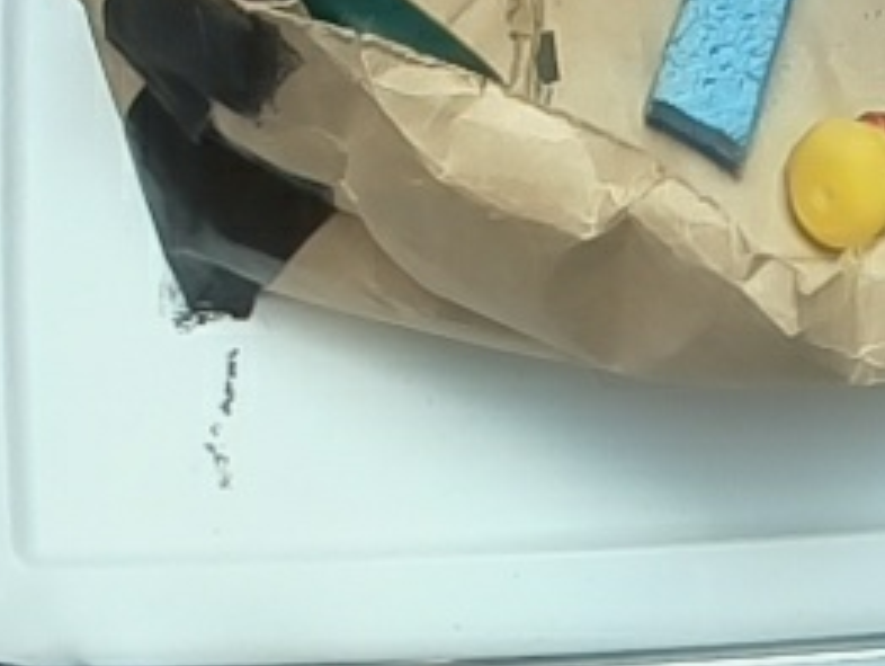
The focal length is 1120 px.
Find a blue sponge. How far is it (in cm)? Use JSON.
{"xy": [707, 99], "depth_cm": 28.5}
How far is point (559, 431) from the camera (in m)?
0.300
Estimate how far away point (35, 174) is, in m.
0.309
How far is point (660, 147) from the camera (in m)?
0.297
